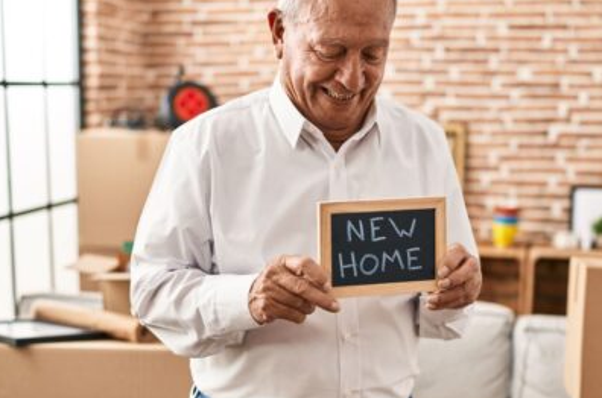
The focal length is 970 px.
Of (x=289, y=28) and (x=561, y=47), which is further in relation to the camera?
(x=561, y=47)

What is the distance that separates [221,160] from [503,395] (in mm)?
1281

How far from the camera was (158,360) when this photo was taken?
2.11 m

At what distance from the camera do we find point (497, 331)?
8.08ft

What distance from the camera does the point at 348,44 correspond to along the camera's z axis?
1386 mm

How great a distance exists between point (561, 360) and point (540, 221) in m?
2.62

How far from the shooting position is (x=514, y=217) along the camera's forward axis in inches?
186

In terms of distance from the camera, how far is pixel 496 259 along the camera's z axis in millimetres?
4891

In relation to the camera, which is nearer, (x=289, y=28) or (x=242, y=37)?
(x=289, y=28)

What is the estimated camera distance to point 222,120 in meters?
1.50

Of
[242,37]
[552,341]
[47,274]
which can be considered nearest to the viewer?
[552,341]

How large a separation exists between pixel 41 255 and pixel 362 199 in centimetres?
308

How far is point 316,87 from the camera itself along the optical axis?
1.45 meters

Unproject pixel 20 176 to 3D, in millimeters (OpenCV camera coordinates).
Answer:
(-1172, -91, 4086)

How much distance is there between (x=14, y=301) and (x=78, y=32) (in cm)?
138

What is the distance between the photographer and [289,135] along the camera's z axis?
149 cm

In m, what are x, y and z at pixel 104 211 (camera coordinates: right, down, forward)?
(-0.80, 0.05, 3.96)

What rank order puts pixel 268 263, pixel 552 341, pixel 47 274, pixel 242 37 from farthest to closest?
pixel 242 37 → pixel 47 274 → pixel 552 341 → pixel 268 263

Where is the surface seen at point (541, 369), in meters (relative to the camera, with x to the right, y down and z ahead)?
(0.60, 0.42, 2.40)

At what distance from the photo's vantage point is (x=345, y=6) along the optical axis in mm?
1378

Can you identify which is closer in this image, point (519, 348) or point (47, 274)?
point (519, 348)

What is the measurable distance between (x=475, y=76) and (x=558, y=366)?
274 centimetres

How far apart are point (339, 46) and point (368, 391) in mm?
514
